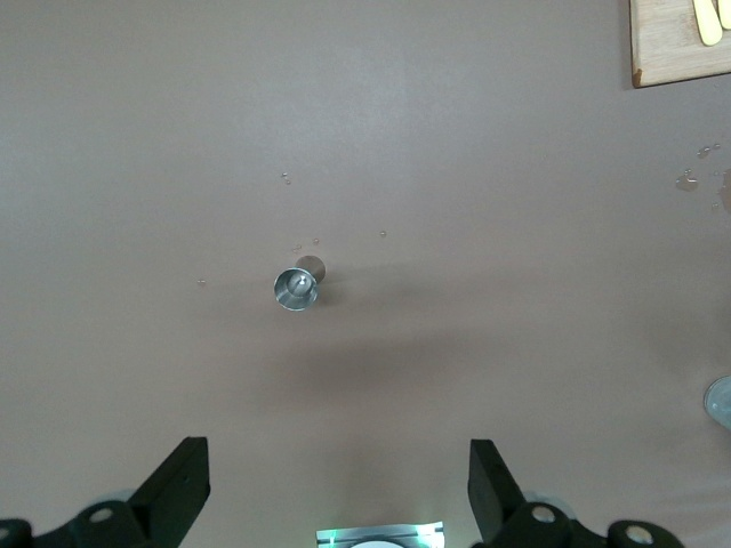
Q: From the camera's point of view, is point (134, 188) or point (203, 497) farther away?
A: Point (134, 188)
Q: From the camera's point of view, is point (580, 473) or the steel jigger seen at (298, 287) farther away?
A: Point (580, 473)
Q: From the camera's point of view, is point (380, 115) or point (663, 483) farther away?
A: Point (663, 483)
Q: From the camera's point of view, is point (312, 90) or point (438, 418) farther away?
A: Point (438, 418)
Q: Let me check the distance from point (312, 90) to the steel jigger seen at (298, 287). Roughly is fine.
A: 25 cm
